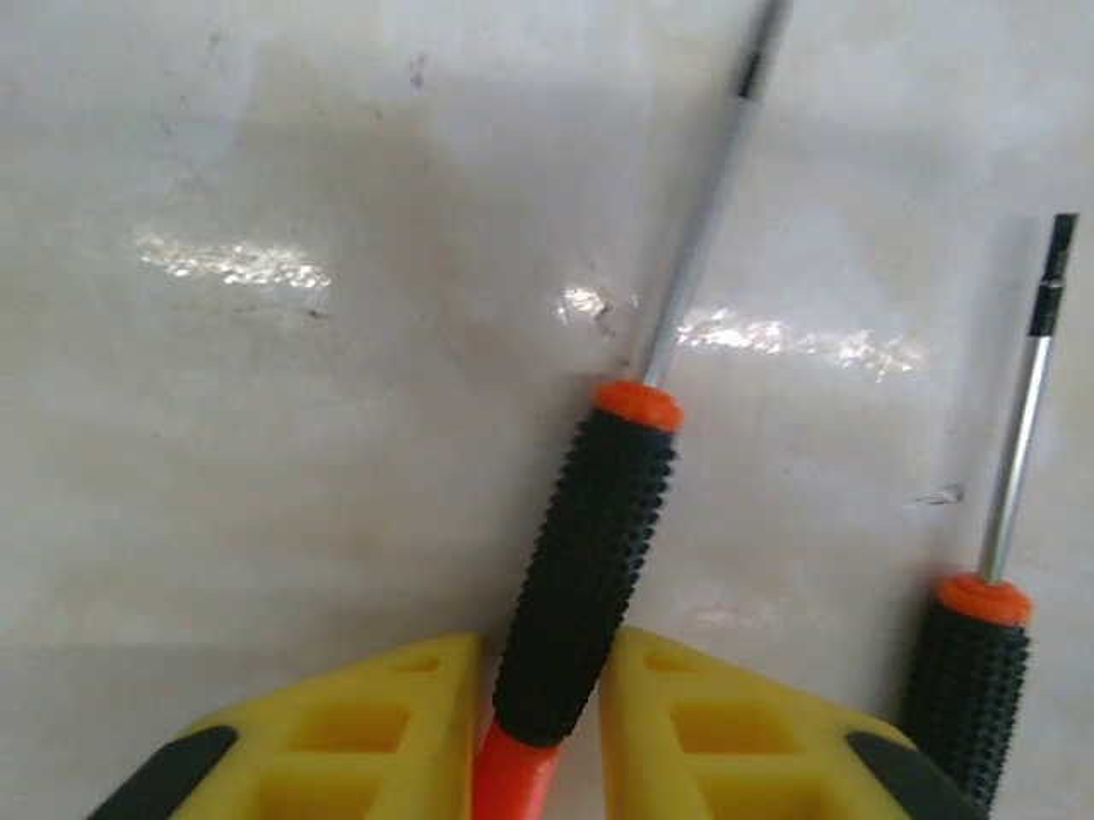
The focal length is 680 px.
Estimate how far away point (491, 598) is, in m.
0.09
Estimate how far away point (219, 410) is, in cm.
8.2
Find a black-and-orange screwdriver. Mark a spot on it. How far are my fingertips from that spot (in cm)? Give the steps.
Where the fingertips would meet: pixel (541, 660), depth ≈ 9.4 cm
Black-and-orange screwdriver: pixel (602, 516), depth ≈ 8.0 cm
Ahead = object depth - fingertip depth = 8.0 - 9.4 = -1.4 cm
Right of the fingertips ≈ 0.7 cm
Down from the fingertips ≈ -2.2 cm
Total distance = sqrt(ahead^2 + right^2 + down^2) = sqrt((-1.4)^2 + 0.7^2 + (-2.2)^2) = 2.7 cm
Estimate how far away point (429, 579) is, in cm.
8.9
